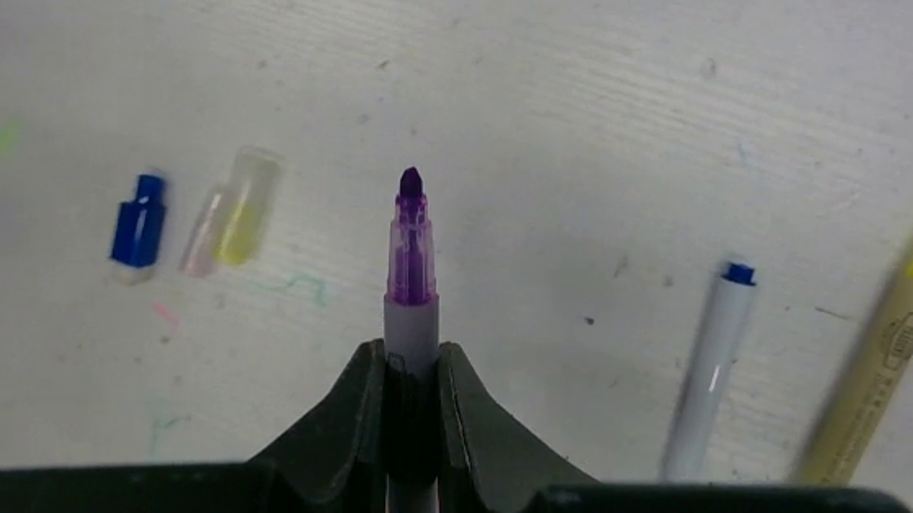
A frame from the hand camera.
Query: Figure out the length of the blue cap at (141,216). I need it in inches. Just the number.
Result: 1.3
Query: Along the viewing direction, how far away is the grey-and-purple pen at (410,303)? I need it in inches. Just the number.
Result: 4.8
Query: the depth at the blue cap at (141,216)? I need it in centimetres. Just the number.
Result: 22.9
